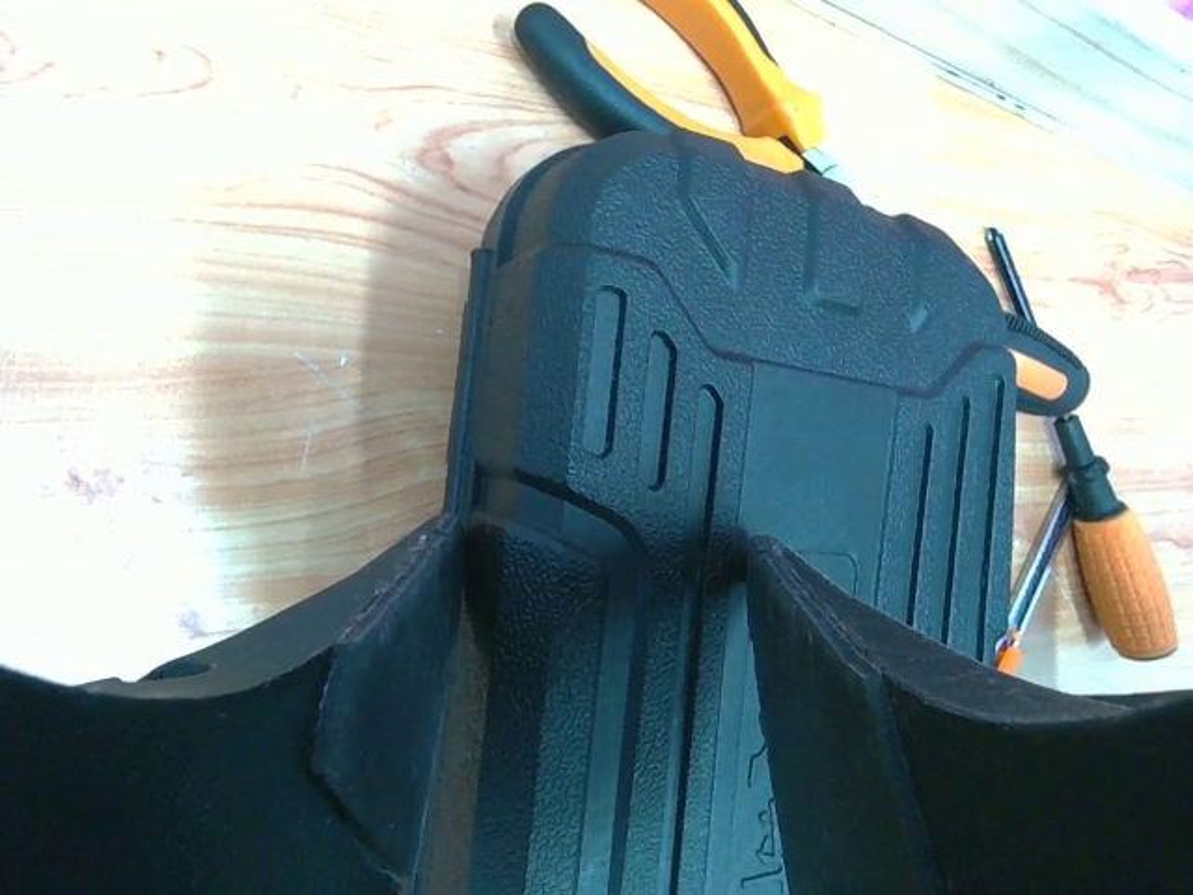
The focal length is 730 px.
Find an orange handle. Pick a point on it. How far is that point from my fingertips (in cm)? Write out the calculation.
Where the fingertips would meet: at (604, 545), depth ≈ 14.9 cm
Orange handle: at (1121, 569), depth ≈ 28.6 cm
Ahead = object depth − fingertip depth = 28.6 − 14.9 = 13.7 cm
Right of the fingertips ≈ 20.5 cm
Down from the fingertips ≈ 2.7 cm
Distance = √(ahead² + right² + down²) = √(13.7² + 20.5² + 2.7²) = 24.8 cm
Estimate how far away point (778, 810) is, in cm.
10.6
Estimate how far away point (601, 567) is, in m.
0.130
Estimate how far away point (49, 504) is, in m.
0.151
